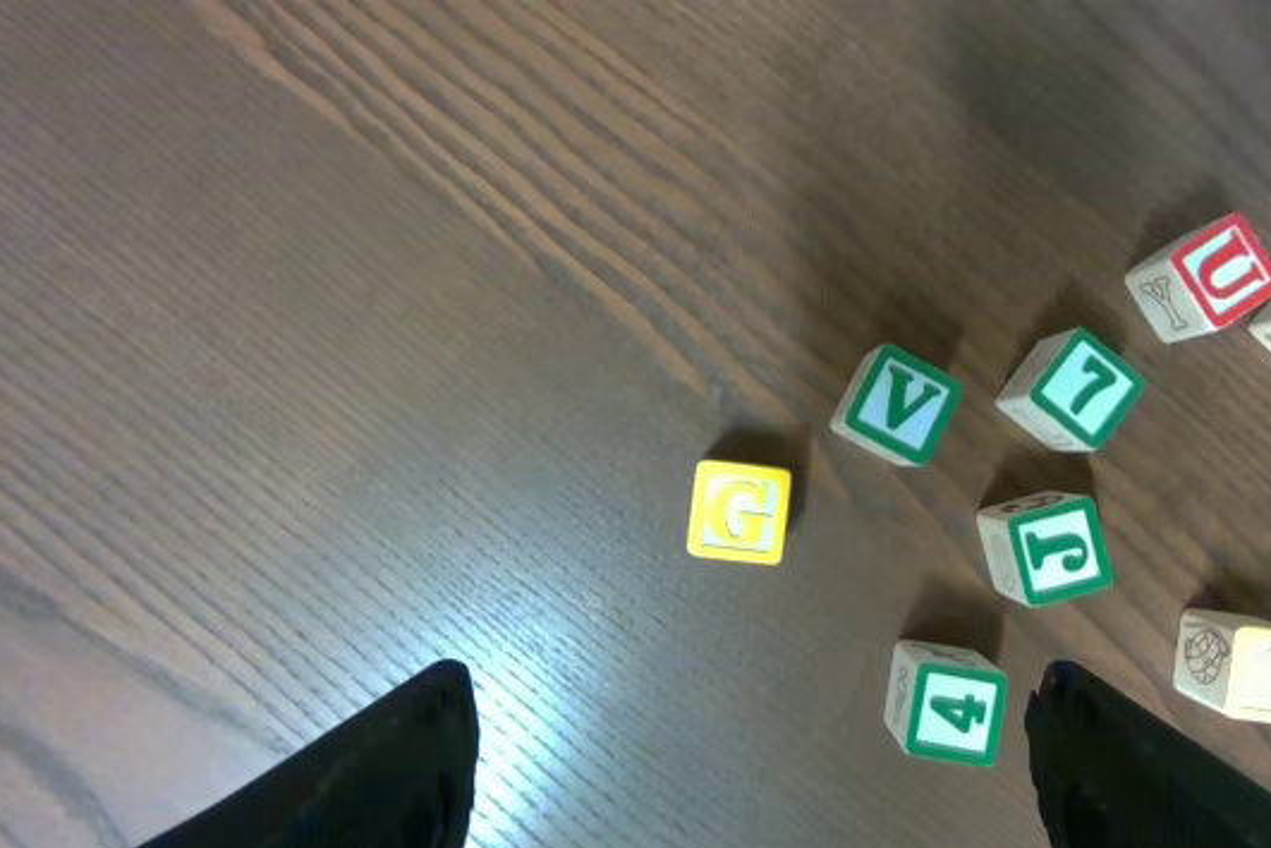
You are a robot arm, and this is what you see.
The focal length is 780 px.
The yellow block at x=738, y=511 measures 2.9 cm across.
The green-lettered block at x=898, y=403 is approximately 3.4 cm in width.
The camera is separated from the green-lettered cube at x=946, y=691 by 24.8 cm.
